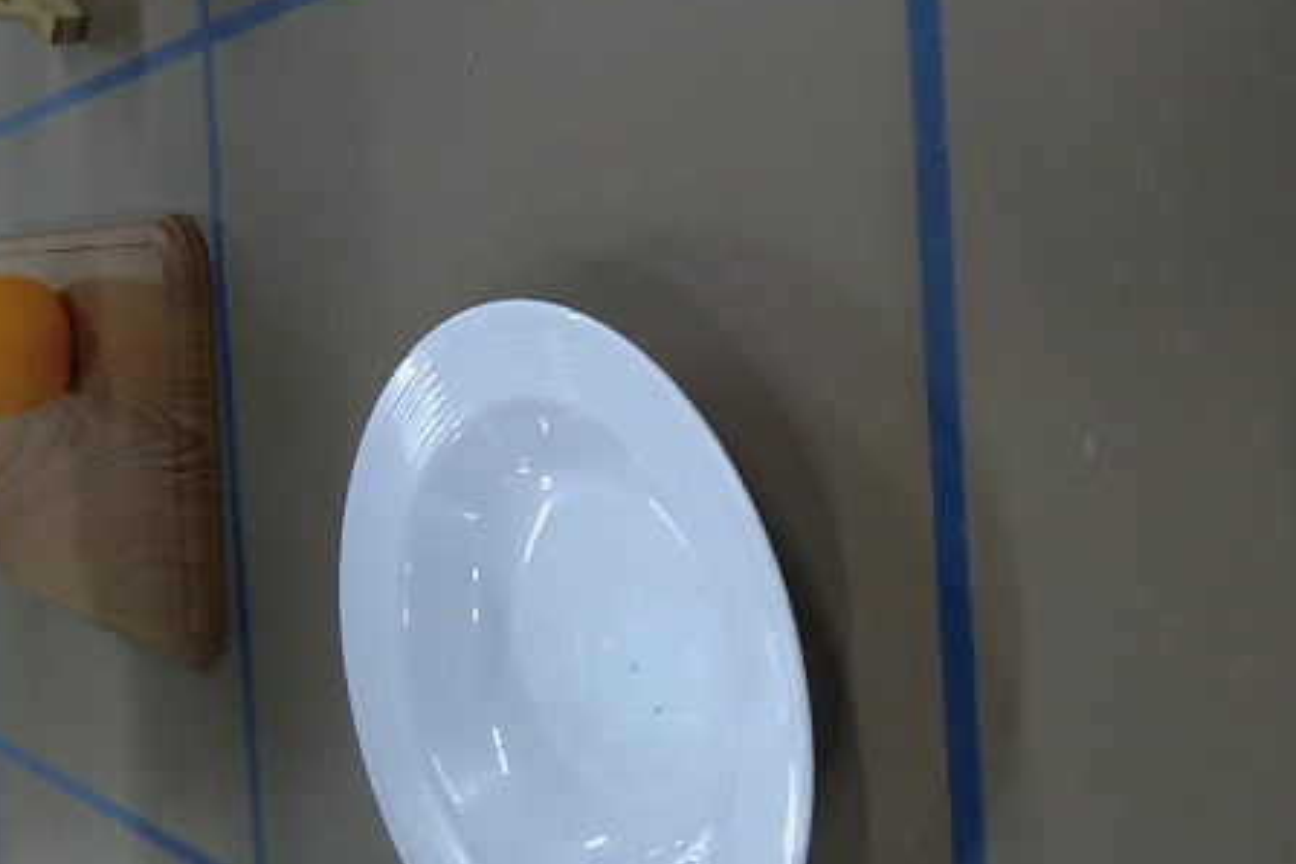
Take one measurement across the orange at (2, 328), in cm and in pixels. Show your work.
Real span ≈ 7.1 cm
Edge pixels: (2, 276), (2, 413)
Span in pixels = 413 − 276 = 137 px
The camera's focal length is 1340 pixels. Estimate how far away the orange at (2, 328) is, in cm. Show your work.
Distance from the camera = focal length × real span ÷ span in pixels = 1340 × 7.1 ÷ 137 = 69.4 cm
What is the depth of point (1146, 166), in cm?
29.1
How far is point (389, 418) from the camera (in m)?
0.455
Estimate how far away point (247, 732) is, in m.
0.621
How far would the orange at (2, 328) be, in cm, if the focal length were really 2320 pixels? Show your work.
Distance from the camera = focal length × real span ÷ span in pixels = 2320 × 7.1 ÷ 137 = 120.2 cm
